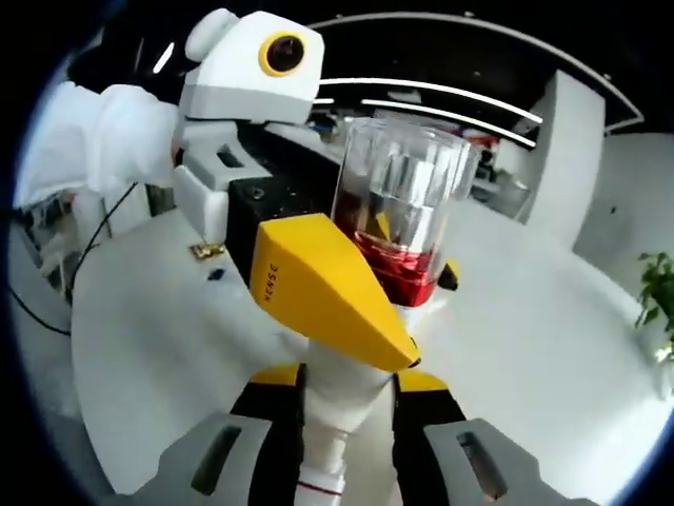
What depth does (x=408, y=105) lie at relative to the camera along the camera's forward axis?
358.6 cm

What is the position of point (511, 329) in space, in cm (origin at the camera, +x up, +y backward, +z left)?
(-8.4, -22.4, -20.5)

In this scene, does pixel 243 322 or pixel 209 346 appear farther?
pixel 243 322

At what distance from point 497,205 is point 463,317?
2094 millimetres

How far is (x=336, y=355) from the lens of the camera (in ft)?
0.272

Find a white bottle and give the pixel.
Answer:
[334,423]

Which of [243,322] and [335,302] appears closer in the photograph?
[335,302]

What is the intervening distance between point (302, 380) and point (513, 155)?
514.6cm

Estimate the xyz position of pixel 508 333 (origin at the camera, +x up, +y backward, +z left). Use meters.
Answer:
(-0.086, -0.217, -0.194)

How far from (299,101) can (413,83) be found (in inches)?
180.28

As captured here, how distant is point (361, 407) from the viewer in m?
0.094

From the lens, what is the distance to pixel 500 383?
0.521 feet

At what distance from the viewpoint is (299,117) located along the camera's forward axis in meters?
0.113

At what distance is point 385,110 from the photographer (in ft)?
12.288

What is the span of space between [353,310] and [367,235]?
25 mm

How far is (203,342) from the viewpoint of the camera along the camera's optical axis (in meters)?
0.162

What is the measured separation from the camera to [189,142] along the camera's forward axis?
65mm

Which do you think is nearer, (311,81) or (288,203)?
(288,203)
